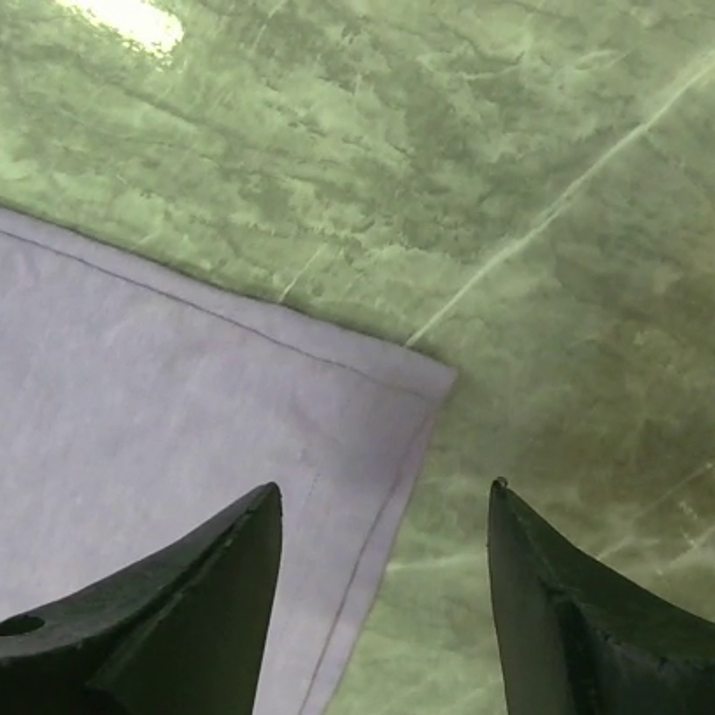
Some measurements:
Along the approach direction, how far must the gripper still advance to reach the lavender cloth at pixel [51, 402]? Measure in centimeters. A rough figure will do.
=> 3 centimeters
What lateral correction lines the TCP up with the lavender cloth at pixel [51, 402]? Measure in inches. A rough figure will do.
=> 3 inches left
